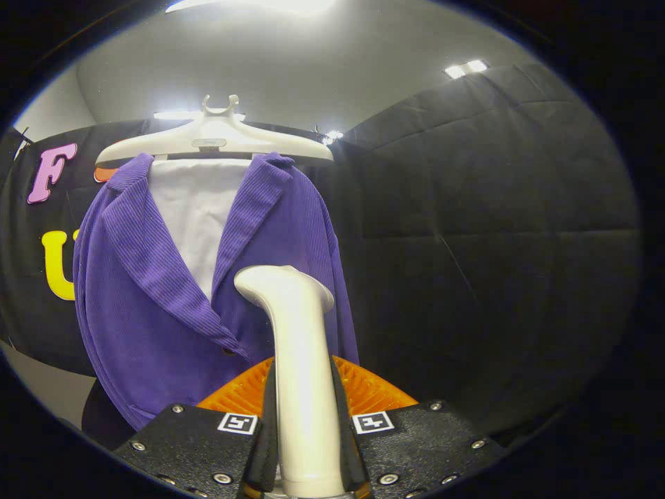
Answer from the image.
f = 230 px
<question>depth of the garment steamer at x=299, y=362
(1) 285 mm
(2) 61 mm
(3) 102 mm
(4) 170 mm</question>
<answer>3</answer>
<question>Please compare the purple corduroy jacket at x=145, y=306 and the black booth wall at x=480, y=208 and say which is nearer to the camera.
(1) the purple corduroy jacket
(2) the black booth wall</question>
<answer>1</answer>
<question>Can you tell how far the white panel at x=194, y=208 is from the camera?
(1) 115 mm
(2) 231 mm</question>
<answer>2</answer>
